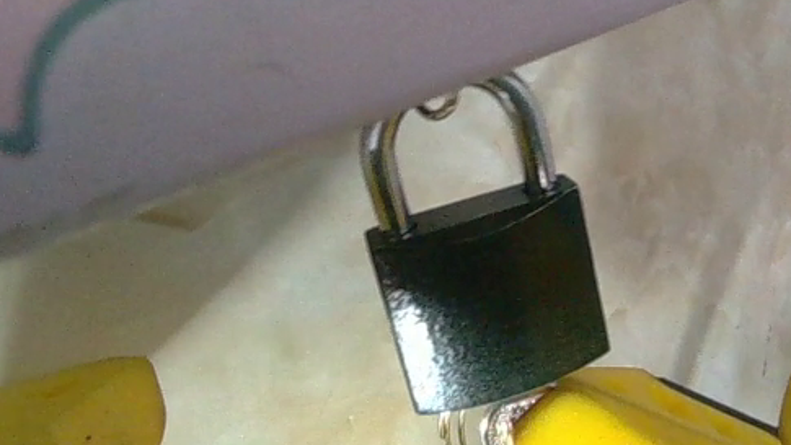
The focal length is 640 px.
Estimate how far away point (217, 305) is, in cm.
11.1
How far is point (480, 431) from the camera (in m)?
0.15
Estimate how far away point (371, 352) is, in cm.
13.3
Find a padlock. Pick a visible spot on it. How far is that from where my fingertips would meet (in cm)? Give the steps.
Where the fingertips would meet: pixel (471, 394), depth: about 9.4 cm
Padlock: pixel (485, 276), depth: about 9.7 cm
Ahead = object depth - fingertip depth = 9.7 - 9.4 = 0.3 cm
Right of the fingertips: about 0.2 cm
Down from the fingertips: about -1.7 cm
Distance = sqrt(ahead^2 + right^2 + down^2) = sqrt(0.3^2 + 0.2^2 + (-1.7)^2) = 1.7 cm
